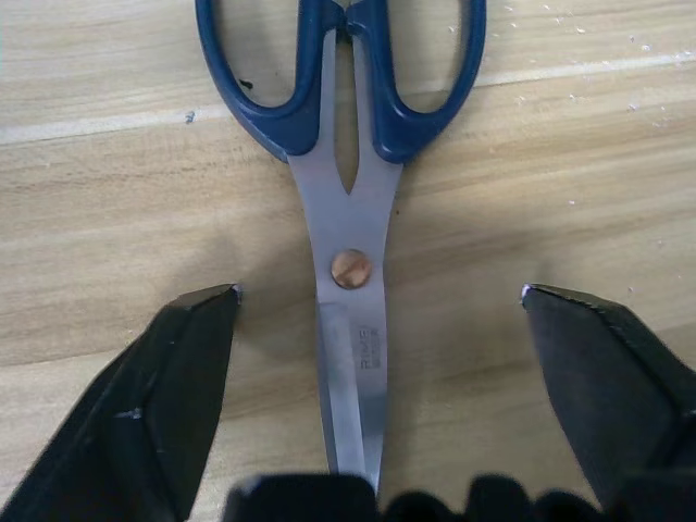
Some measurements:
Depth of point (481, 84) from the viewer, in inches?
5.0in.
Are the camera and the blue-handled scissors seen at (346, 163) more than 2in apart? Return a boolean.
True
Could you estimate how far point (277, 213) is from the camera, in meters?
0.114m.
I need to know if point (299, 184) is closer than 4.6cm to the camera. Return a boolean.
False
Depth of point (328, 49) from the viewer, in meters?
0.114m.
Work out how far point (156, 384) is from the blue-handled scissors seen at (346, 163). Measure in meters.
0.073m.
